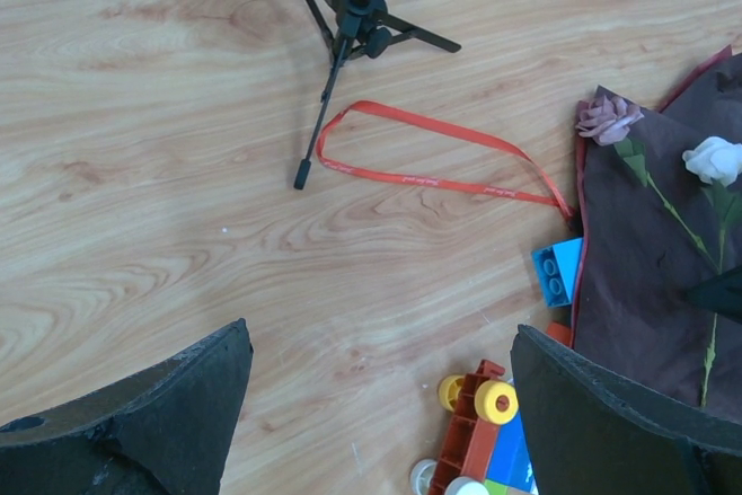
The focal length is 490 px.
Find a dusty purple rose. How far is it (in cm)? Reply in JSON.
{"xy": [607, 118], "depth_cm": 40.4}
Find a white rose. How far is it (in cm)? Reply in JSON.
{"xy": [716, 162], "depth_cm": 43.2}
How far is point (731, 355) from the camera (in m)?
0.433
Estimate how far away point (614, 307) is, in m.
0.391
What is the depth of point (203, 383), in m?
0.108
